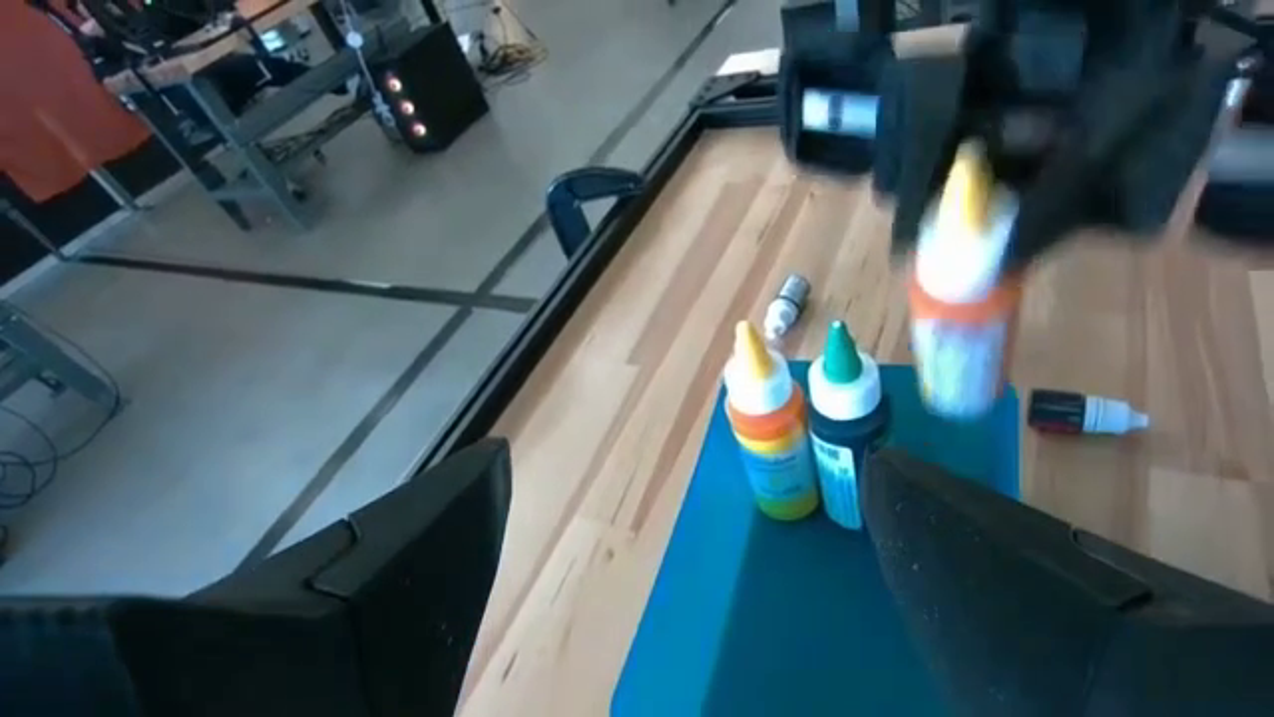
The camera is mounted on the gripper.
The yellow-tipped bottle at (763, 391) measures 3 cm across.
